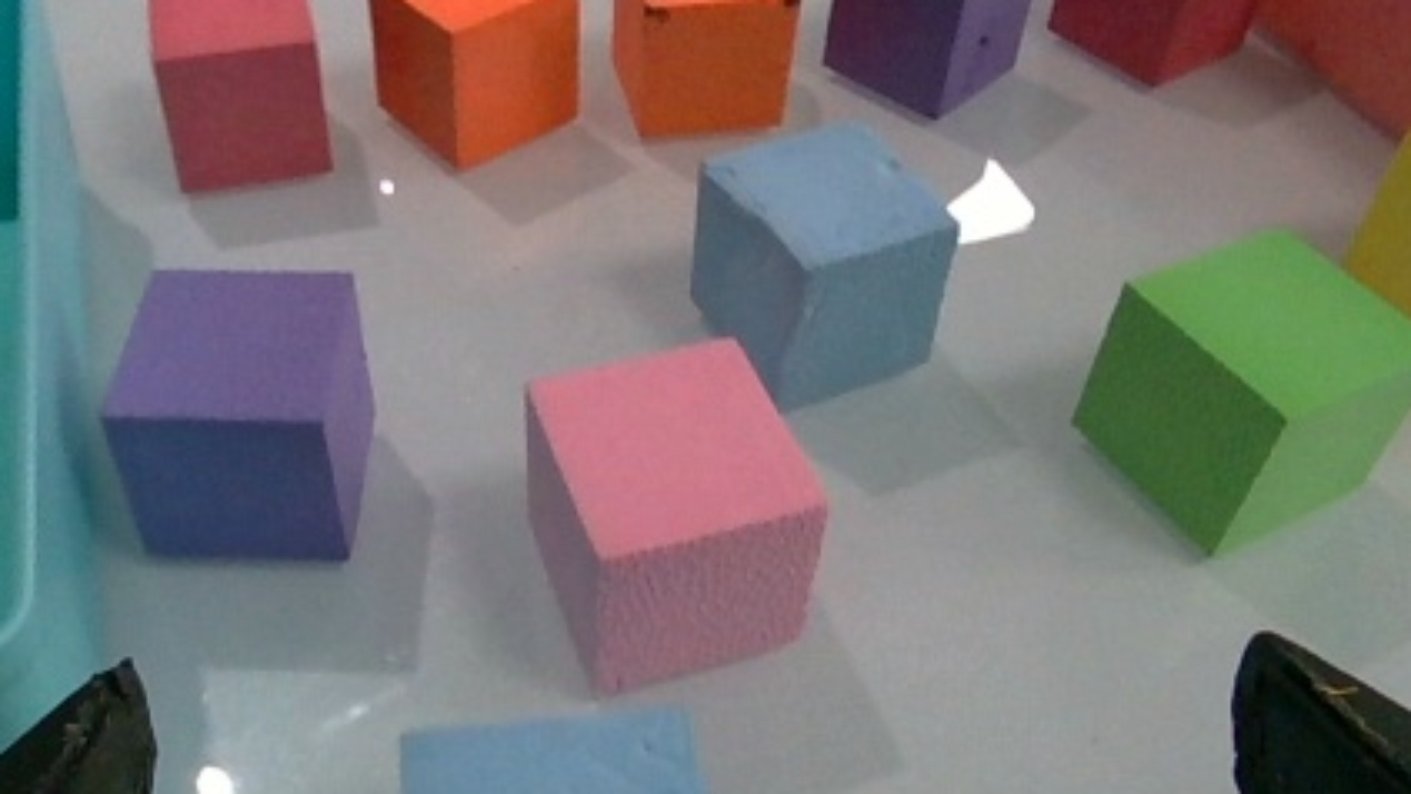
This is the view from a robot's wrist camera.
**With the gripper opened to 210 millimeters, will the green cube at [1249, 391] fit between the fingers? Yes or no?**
yes

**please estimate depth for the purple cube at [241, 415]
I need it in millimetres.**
339 millimeters

